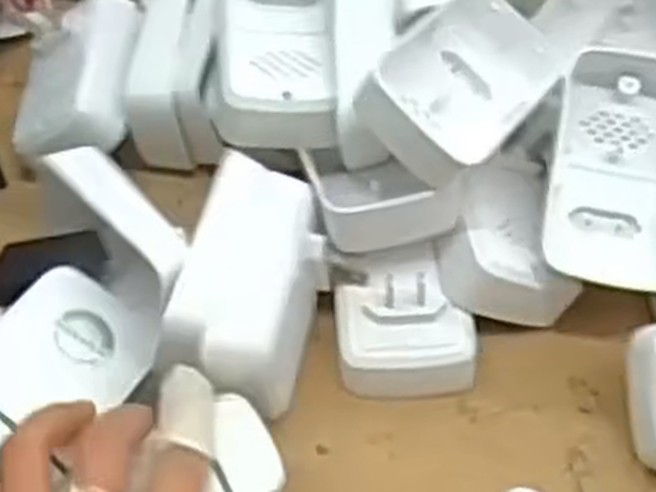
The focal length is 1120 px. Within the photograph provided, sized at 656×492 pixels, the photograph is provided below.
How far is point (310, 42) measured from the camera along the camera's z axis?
0.48 m

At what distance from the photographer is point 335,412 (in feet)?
1.51

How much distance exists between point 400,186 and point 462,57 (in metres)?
0.06

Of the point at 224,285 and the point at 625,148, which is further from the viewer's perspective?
the point at 625,148

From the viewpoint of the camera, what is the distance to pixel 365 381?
0.47 m

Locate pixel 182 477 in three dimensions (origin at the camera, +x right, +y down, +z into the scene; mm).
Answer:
(-49, 78, 379)

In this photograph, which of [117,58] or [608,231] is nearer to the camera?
[608,231]

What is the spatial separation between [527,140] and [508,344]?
8.9 cm

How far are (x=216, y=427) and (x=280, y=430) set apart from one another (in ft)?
0.17

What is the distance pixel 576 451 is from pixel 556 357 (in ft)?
0.14

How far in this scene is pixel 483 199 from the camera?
1.538ft

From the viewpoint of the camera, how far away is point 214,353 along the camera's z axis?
1.376ft

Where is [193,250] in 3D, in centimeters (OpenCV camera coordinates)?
(-5.3, 0.2, 43.7)

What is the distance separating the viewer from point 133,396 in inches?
17.49

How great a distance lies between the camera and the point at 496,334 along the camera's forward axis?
47.9 centimetres

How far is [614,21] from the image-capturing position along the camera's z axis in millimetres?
501

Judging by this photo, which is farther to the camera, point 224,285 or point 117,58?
point 117,58

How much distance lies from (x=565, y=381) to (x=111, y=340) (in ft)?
0.61

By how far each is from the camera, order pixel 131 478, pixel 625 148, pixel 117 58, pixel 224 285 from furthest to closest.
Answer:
pixel 117 58 > pixel 625 148 > pixel 224 285 > pixel 131 478

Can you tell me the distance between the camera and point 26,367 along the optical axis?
16.81 inches

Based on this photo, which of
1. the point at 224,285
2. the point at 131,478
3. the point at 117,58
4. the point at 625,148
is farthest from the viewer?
the point at 117,58

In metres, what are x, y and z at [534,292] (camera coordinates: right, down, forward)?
(0.084, 0.019, 0.458)

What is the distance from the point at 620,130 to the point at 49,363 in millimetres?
254
